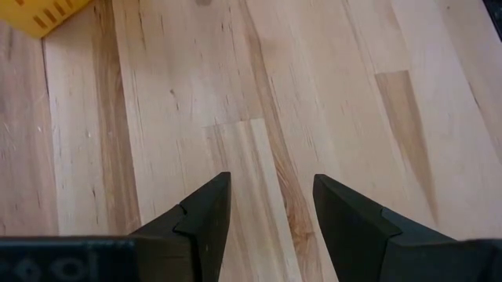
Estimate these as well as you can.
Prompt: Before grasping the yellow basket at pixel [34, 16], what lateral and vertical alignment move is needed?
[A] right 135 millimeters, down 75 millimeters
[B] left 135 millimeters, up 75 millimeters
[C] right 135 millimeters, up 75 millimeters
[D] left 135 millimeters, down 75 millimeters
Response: B

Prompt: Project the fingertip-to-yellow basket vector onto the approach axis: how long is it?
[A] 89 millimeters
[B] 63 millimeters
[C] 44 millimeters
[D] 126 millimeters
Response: B

